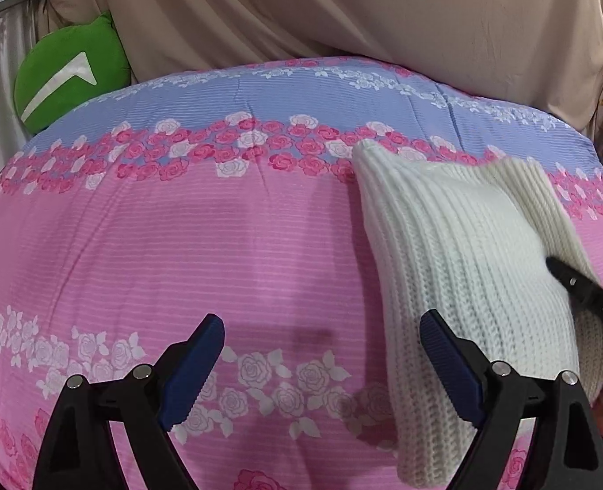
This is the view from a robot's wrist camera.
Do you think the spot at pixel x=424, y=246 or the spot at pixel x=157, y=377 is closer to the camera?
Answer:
Looking at the spot at pixel x=424, y=246 and the spot at pixel x=157, y=377, the camera sits closer to the spot at pixel x=157, y=377.
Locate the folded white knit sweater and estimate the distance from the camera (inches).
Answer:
x=467, y=269, 5.4 inches
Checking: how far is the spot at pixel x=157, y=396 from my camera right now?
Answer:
The distance from the camera to the spot at pixel x=157, y=396 is 2.6 inches.
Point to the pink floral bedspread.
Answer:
x=215, y=251
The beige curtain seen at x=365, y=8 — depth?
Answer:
Along the camera's viewing axis, the beige curtain seen at x=365, y=8 is 13.4 inches out.
